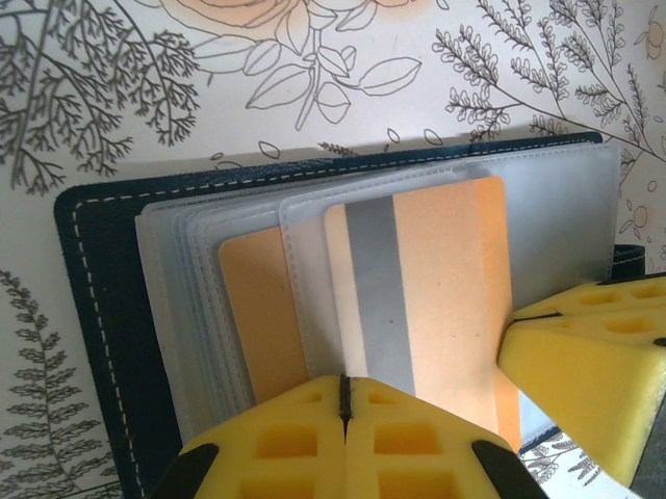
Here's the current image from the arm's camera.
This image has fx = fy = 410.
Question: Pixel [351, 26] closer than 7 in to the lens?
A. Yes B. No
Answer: A

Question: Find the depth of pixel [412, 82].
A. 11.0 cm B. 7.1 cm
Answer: A

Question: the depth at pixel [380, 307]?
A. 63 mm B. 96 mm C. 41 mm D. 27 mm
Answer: B

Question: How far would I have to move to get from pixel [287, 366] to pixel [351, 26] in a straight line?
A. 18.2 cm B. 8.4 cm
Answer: B

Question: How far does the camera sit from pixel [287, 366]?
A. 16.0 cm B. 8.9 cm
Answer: B

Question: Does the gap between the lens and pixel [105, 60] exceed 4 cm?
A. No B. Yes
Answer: B

